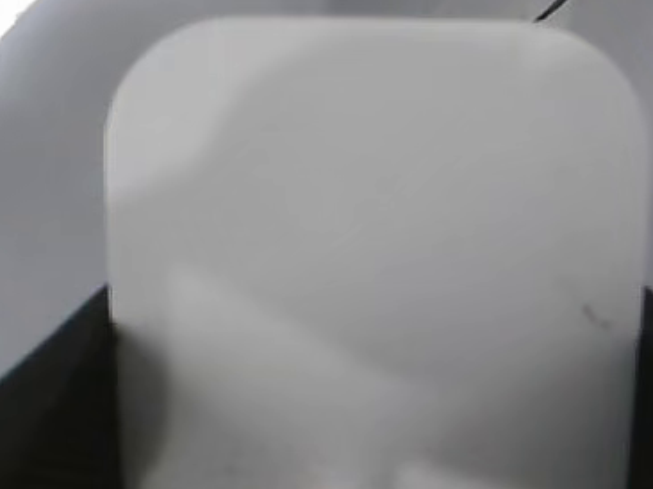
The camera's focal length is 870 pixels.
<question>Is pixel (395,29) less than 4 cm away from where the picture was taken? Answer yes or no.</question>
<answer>No</answer>
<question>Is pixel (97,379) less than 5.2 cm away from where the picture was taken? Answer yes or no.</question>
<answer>No</answer>
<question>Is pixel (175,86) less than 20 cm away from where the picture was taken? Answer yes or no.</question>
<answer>Yes</answer>
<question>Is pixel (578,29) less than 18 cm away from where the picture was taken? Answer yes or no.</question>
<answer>No</answer>
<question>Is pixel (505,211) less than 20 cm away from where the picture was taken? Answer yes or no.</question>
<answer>Yes</answer>
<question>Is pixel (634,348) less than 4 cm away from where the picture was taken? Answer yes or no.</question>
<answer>No</answer>
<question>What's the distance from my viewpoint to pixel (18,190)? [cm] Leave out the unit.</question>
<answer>27.3</answer>
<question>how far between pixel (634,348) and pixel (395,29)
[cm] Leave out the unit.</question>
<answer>4.5</answer>
